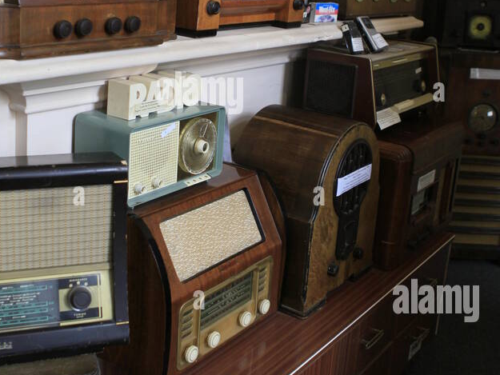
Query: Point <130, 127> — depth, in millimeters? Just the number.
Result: 1785
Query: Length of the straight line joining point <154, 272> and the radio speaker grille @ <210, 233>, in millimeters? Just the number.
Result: 185
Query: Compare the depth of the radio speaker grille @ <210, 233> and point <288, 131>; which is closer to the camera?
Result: radio speaker grille @ <210, 233>
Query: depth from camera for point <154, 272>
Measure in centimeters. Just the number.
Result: 176.2
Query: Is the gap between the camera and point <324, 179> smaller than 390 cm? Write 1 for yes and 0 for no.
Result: 1
